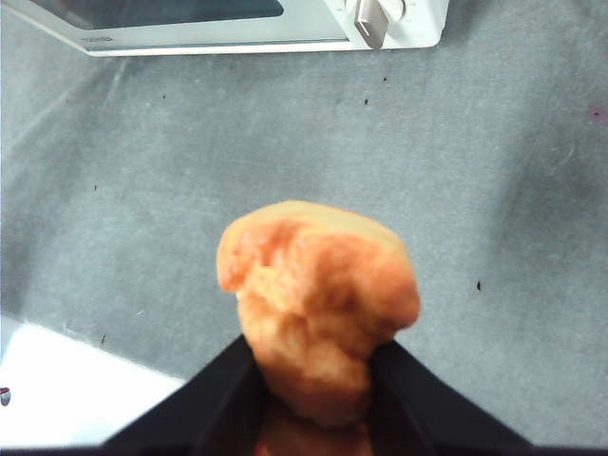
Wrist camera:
farther from camera: the spot at column 5, row 307 or the spot at column 353, row 332? Answer in a sentence.
=> The spot at column 5, row 307 is more distant.
Along the viewing direction, how far away is the golden-orange bread at column 317, row 285 (millimeters)? Answer in a sentence.
=> It's 86 mm away.
Give me the depth of the spot at column 35, row 200. (in millimeters) Tell me briefly.
=> Around 498 mm.
which one is more distant the spot at column 542, row 307 or the spot at column 24, row 72
Answer in a sentence.
=> I think the spot at column 24, row 72.
What is the depth value of the spot at column 100, row 139 (millimeters)? Tell me briefly.
=> Approximately 467 mm.
I want to know how far the spot at column 190, row 97 is from the camera. (in millimeters) Answer in a sentence.
=> It's roughly 422 mm from the lens.
How far is the spot at column 100, row 139 away from the golden-orange bread at column 317, row 285 (millimeters)? Tell me briefly.
=> ~458 mm
